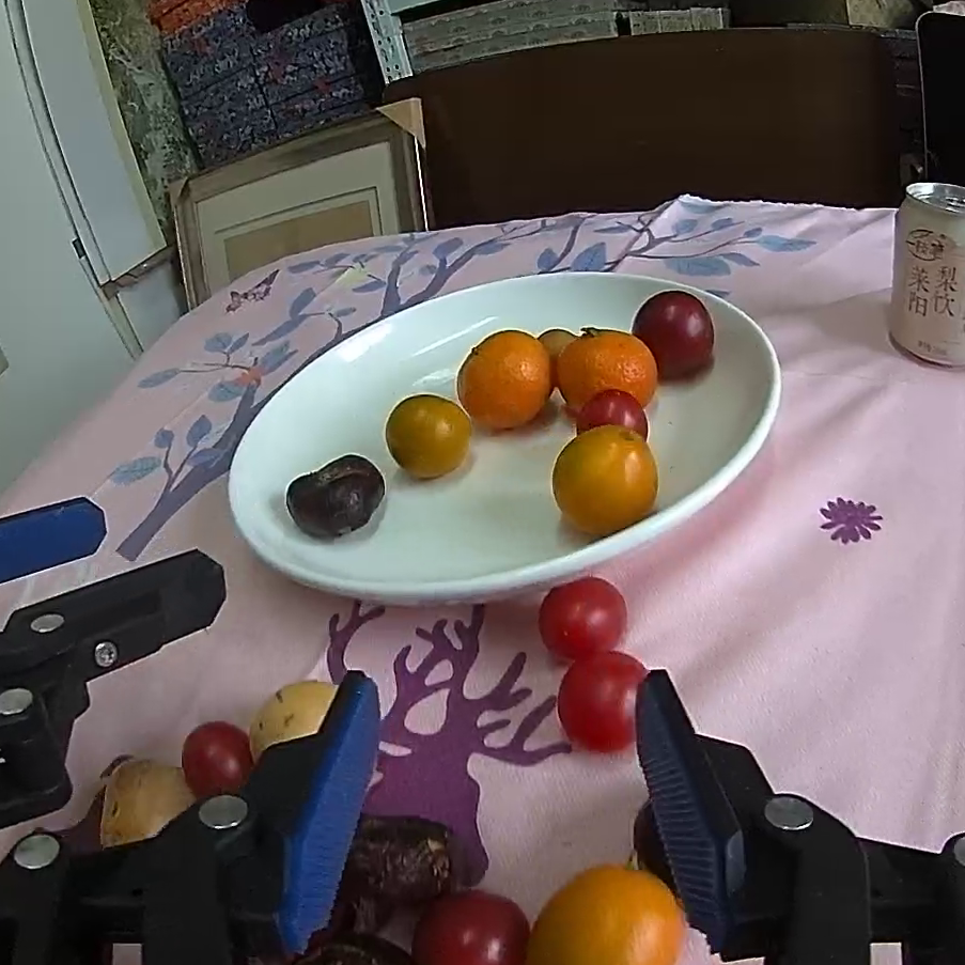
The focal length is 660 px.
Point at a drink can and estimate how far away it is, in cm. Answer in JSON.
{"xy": [947, 273], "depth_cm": 25.8}
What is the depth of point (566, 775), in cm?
18.8
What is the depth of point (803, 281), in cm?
37.9
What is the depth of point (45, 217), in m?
1.01
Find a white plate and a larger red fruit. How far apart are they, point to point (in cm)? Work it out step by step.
White plate: at (472, 532), depth ≈ 26.3 cm
Larger red fruit: at (674, 321), depth ≈ 29.0 cm
Gap in the image plane ≈ 13.4 cm
Depth gap = 29.0 − 26.3 = 2.7 cm
Total distance = √(gap in the image plane² + depth gap²) = √(13.4² + 2.7²) = 13.7 cm
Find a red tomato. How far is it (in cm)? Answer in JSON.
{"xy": [472, 938], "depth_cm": 13.6}
